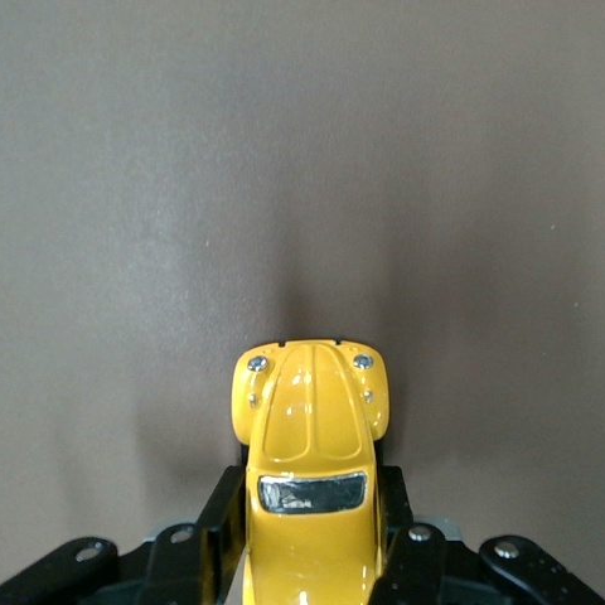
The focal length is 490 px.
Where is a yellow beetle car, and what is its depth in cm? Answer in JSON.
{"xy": [309, 397], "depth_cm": 13.2}
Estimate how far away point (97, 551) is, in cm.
10.9
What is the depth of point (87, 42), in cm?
14.4
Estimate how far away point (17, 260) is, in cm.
14.8
